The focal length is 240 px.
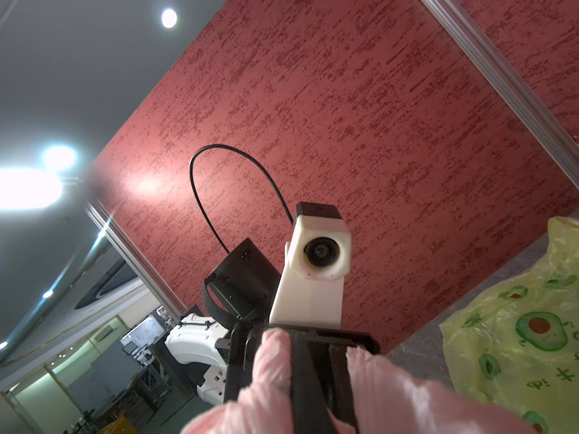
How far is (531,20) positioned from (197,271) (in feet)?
3.04

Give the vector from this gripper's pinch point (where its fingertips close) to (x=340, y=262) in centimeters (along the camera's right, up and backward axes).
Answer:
(3.1, 2.5, -4.6)

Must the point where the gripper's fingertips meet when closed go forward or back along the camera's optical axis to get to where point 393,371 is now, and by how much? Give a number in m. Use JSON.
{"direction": "back", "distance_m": 0.018}

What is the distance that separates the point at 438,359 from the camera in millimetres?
535

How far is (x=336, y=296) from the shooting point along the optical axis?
166 mm

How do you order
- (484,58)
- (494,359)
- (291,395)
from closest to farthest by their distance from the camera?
(291,395) → (494,359) → (484,58)

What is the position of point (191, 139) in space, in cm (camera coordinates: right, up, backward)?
(-27.9, 20.6, -68.0)

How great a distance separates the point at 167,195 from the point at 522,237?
3.134 ft

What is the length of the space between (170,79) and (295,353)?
781mm

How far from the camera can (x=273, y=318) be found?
17.5cm

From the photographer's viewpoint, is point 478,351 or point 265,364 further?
point 478,351

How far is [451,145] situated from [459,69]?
167mm

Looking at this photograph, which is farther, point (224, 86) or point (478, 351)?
point (224, 86)

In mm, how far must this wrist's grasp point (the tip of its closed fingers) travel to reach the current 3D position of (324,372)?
69

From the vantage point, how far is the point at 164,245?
0.73m

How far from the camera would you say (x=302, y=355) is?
8.2cm

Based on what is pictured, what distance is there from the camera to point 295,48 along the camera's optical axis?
623mm

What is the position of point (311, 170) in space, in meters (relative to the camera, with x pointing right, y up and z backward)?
(0.057, 0.119, -0.657)

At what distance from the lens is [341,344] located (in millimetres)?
155

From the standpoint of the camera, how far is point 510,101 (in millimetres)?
584

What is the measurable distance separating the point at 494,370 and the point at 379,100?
22.31 inches

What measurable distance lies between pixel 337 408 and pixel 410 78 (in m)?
0.69

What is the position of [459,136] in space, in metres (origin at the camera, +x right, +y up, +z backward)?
(0.421, 0.187, -0.613)

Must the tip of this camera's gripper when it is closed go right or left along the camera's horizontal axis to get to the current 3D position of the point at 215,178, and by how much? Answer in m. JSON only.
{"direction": "left", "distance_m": 0.209}

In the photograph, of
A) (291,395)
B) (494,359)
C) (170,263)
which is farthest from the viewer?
(170,263)

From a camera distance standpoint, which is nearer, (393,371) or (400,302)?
(393,371)

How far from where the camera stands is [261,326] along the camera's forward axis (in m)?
0.17
